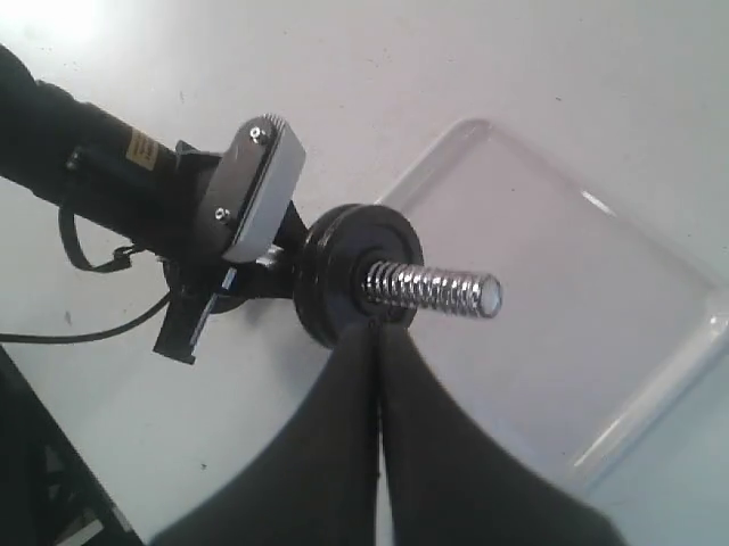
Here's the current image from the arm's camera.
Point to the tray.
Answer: <604, 342>
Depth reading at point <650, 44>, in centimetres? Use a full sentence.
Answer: From where the picture was taken, point <650, 44> is about 46.3 centimeters away.
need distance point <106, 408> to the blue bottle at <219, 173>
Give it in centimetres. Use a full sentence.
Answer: I can't tell, because I don't see any blue bottle.
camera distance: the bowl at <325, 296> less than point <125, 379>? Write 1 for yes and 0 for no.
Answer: There isn't a bowl in this view.
